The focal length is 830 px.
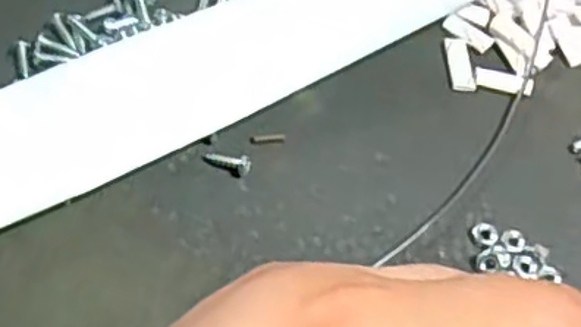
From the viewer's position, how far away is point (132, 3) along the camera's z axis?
26.9 cm

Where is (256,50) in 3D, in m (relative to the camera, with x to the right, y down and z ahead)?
(-0.011, -0.036, 0.267)

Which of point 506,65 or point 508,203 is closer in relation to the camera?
point 508,203

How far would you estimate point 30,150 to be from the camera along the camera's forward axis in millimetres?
232

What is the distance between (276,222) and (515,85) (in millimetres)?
95

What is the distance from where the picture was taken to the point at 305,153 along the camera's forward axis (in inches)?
9.95

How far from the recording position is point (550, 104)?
27.8 centimetres

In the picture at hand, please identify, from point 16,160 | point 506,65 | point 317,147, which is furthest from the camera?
point 506,65

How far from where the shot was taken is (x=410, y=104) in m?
0.269

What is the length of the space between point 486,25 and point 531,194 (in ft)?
0.212

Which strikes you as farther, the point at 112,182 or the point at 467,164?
the point at 467,164

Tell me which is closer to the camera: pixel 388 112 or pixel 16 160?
pixel 16 160

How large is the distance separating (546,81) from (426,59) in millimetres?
40

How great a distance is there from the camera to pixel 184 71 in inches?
10.15

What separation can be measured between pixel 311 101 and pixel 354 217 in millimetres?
42

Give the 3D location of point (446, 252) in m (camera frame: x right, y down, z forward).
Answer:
(0.044, 0.026, 0.242)

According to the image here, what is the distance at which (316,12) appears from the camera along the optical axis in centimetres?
28.1

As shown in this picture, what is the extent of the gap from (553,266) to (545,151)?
4.1cm

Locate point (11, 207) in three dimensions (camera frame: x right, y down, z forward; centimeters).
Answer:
(-7.7, 1.2, 22.1)

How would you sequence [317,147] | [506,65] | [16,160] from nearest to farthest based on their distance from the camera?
[16,160] < [317,147] < [506,65]

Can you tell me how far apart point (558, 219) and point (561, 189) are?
0.011 meters

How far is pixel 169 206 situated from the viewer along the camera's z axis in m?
0.238

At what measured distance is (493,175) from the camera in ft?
0.850
